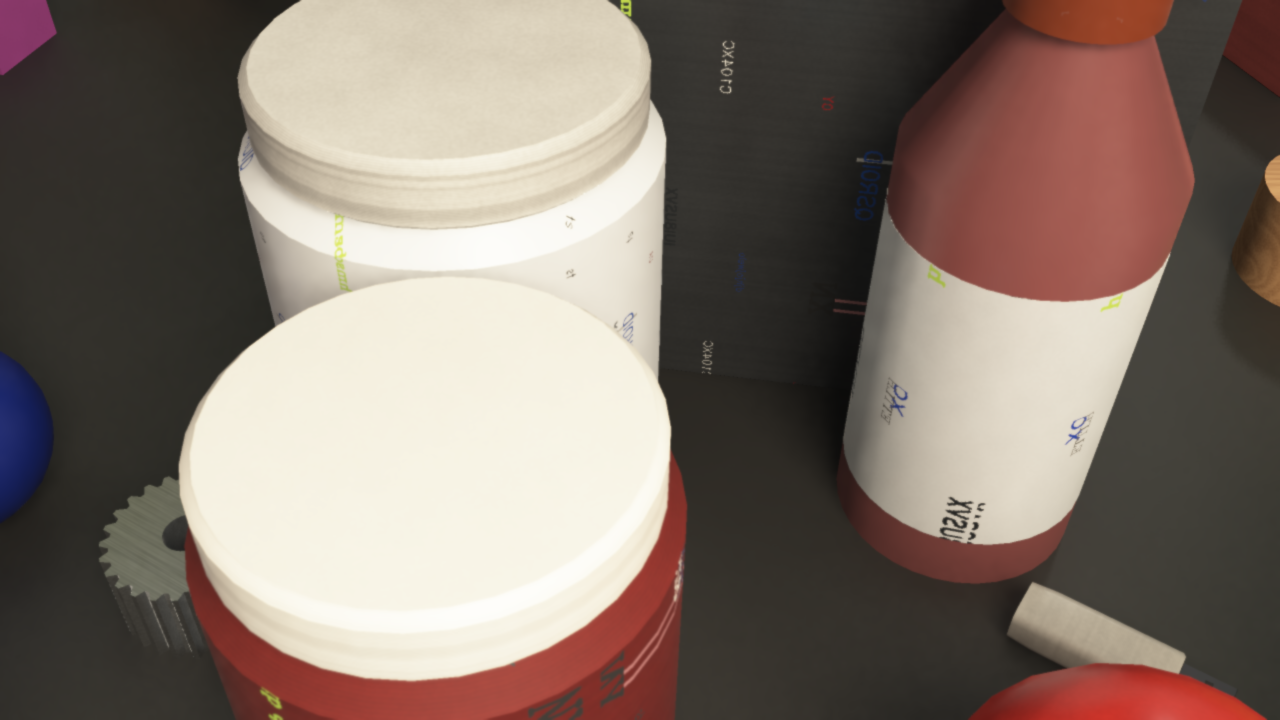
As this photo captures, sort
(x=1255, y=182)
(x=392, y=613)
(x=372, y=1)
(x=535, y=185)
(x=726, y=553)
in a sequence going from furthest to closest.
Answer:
(x=1255, y=182) > (x=726, y=553) > (x=372, y=1) > (x=535, y=185) > (x=392, y=613)

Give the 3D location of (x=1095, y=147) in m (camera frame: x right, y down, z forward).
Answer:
(0.083, -0.039, 0.231)

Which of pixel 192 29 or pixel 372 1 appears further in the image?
pixel 192 29

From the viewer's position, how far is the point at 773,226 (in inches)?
12.58

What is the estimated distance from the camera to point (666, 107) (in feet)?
0.987

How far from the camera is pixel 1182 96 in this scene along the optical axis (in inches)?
10.98

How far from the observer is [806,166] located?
0.306 meters

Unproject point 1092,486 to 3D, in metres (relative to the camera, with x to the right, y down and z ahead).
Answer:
(0.118, 0.033, 0.329)

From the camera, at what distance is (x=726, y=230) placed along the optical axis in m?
0.323

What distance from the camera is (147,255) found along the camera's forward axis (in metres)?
0.395

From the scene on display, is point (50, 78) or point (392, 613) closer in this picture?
point (392, 613)

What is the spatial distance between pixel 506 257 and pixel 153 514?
119 mm

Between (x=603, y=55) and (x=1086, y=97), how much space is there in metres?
0.090

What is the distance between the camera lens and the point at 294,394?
195mm

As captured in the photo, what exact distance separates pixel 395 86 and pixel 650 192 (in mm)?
53

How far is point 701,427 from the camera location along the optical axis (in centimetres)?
34.3

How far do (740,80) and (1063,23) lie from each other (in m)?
0.087

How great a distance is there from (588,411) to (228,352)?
20.2cm

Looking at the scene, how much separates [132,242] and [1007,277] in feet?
0.919

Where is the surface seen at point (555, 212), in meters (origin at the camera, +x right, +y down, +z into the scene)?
(-0.016, -0.027, 0.232)

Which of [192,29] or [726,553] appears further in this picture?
[192,29]

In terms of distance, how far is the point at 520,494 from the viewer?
180 mm

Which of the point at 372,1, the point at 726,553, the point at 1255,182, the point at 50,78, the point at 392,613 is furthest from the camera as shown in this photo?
the point at 50,78
